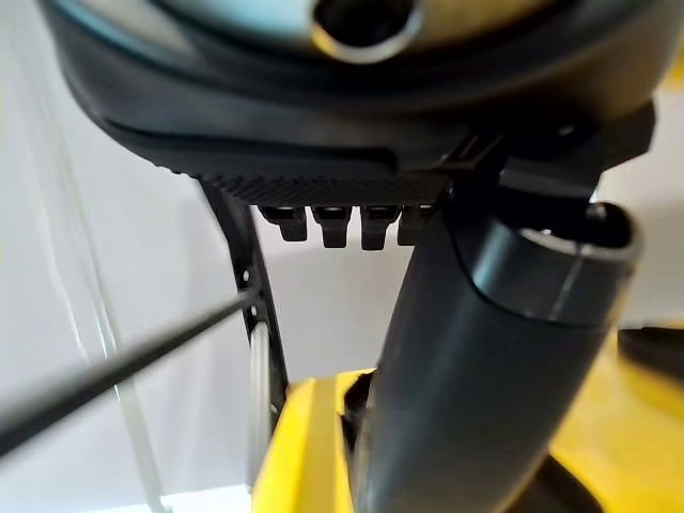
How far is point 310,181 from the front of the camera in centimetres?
7.5

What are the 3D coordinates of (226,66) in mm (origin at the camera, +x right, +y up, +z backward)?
(-19, 29, -47)

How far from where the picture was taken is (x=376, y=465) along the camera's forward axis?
8.5cm

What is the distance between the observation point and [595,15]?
0.041 meters

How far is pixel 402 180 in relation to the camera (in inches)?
2.60

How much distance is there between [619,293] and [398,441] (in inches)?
2.16

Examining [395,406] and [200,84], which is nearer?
[200,84]

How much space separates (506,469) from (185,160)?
9.2 centimetres

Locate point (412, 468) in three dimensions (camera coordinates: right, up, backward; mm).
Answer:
(13, -47, -77)

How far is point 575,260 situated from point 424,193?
0.033 meters

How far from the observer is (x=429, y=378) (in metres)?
0.066

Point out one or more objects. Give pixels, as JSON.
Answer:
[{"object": "pale wall", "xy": [129, 268]}]

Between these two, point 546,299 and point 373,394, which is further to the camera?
point 373,394

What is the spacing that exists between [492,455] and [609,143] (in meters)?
0.064

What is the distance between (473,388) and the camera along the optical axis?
62 millimetres

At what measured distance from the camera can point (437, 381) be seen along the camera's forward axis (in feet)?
0.212

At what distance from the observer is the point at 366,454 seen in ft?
0.296
